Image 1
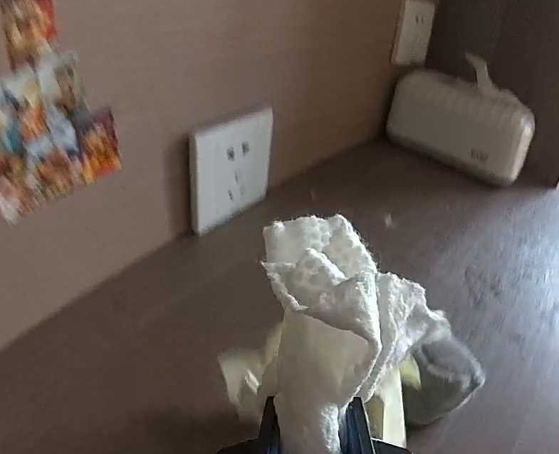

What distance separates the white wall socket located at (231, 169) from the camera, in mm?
344
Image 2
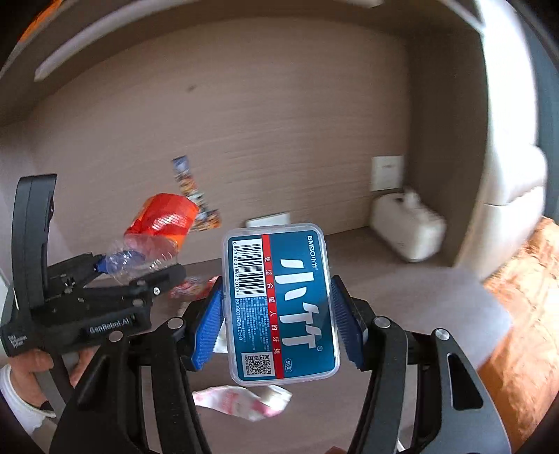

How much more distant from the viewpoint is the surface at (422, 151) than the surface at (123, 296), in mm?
277
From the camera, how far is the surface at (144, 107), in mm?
281
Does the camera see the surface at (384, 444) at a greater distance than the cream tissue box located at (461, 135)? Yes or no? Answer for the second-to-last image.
no
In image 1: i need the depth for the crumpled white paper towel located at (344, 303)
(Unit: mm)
109
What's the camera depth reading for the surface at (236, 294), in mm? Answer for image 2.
97
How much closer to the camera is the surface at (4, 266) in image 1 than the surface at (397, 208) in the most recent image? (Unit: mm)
189
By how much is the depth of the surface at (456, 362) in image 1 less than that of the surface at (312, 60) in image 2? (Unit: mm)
92
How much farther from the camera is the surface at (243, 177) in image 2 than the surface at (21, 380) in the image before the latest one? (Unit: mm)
176
